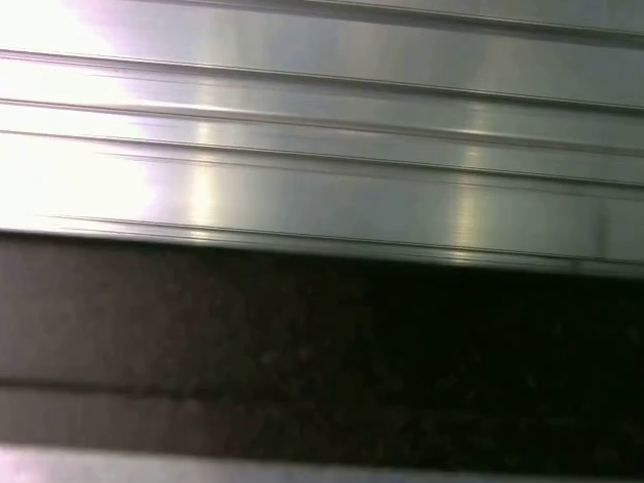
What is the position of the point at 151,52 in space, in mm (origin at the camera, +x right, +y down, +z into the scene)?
(-81, -90, 192)

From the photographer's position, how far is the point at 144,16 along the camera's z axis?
19.1 cm

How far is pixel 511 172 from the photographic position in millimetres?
206

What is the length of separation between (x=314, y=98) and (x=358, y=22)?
1.66 inches

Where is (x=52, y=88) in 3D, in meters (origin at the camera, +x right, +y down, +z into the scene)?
(-0.128, -0.073, 0.191)

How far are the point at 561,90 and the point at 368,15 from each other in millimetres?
102

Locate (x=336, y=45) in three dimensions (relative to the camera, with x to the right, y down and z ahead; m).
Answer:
(0.007, -0.094, 0.195)

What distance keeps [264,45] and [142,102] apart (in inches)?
2.54

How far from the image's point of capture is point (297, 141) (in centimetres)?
20.1

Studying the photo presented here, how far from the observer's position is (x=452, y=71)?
198mm

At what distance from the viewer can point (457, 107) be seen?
7.94 inches

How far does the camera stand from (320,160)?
0.673 ft

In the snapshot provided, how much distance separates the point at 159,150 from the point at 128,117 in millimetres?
20

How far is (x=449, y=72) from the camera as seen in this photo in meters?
0.198

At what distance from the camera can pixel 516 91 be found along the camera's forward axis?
200 millimetres

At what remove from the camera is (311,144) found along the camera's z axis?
0.201 metres

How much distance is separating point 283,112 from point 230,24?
1.90 inches

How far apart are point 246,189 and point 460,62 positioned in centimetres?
12.3
